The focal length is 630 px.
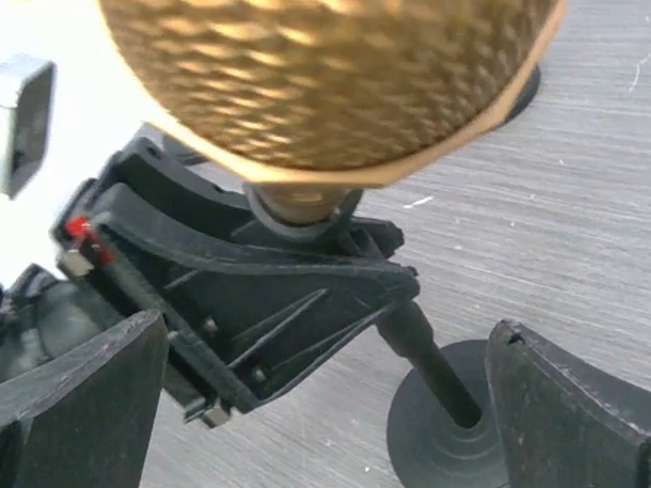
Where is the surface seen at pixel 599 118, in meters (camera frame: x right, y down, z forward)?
(0.208, -0.095, 0.474)

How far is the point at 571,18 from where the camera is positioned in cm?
55.1

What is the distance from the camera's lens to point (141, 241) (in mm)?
209

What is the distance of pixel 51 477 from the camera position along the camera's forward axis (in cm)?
9.3

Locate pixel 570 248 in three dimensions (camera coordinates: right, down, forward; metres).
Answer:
(0.166, 0.003, 0.423)

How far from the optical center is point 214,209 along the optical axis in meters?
0.264

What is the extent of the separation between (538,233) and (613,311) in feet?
0.262

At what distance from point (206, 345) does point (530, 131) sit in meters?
0.362

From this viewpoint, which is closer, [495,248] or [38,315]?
[38,315]

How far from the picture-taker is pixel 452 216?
0.485 meters

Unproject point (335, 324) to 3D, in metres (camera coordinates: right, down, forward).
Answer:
(0.004, 0.032, 0.247)

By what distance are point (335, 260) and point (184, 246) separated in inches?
2.27

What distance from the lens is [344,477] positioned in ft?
1.317

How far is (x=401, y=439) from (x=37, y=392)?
12.50 inches

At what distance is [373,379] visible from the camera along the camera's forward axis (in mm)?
433

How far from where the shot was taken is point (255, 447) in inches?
17.48

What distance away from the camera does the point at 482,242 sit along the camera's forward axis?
45.7 cm

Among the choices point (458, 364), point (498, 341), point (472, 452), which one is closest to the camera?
point (498, 341)

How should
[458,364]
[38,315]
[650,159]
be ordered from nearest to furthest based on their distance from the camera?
[38,315] < [458,364] < [650,159]

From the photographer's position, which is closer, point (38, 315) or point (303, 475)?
point (38, 315)

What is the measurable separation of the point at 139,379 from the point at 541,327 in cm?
32.1

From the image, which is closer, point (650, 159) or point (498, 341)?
point (498, 341)

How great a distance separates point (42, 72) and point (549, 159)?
0.370 metres
